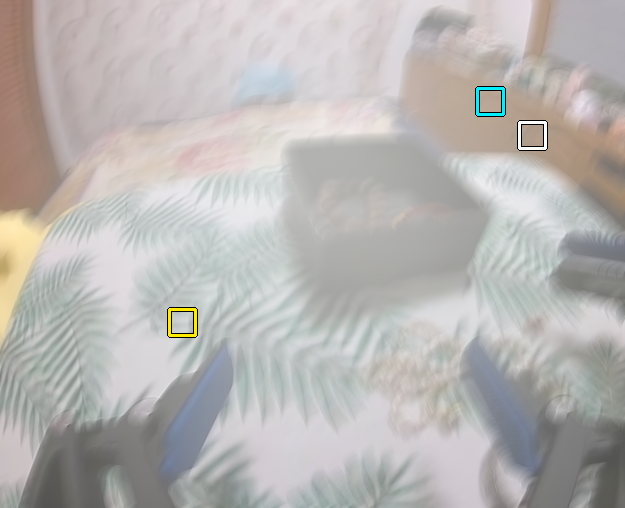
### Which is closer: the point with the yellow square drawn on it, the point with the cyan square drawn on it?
The point with the yellow square drawn on it

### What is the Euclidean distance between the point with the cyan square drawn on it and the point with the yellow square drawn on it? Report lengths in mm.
About 1679 millimeters

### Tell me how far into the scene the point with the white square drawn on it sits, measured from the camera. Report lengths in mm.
About 1090 millimeters

